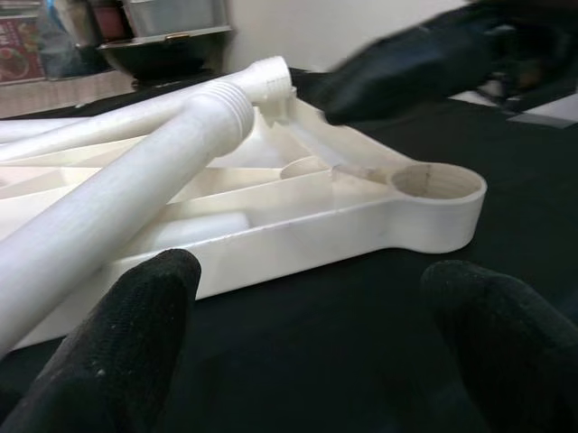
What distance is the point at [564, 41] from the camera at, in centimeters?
Looks like 13.6 cm.
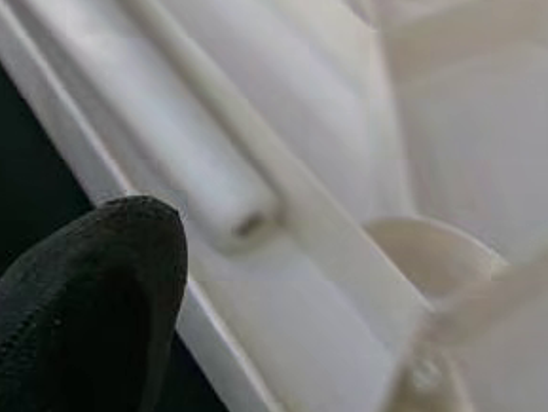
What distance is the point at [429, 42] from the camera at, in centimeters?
Looks like 28.4 cm.
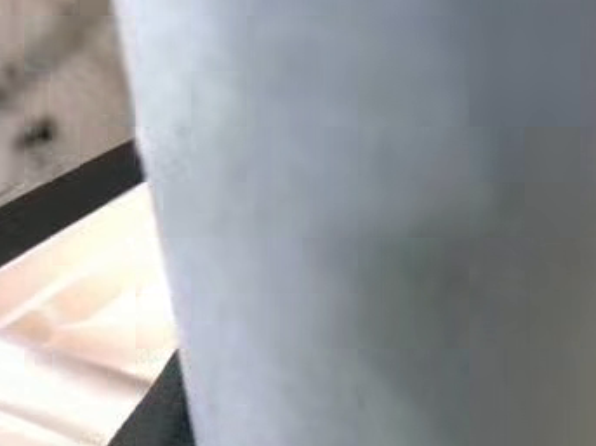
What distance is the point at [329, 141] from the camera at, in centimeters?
Looks like 4.5 cm.
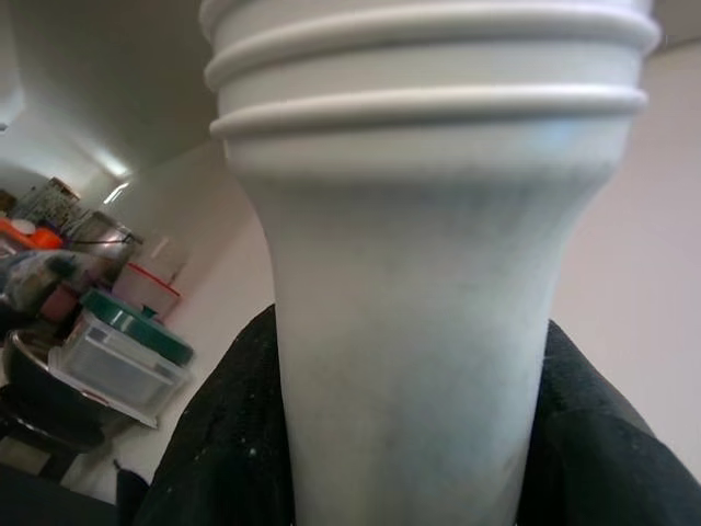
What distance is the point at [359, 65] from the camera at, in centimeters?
Looks like 5.6 cm.
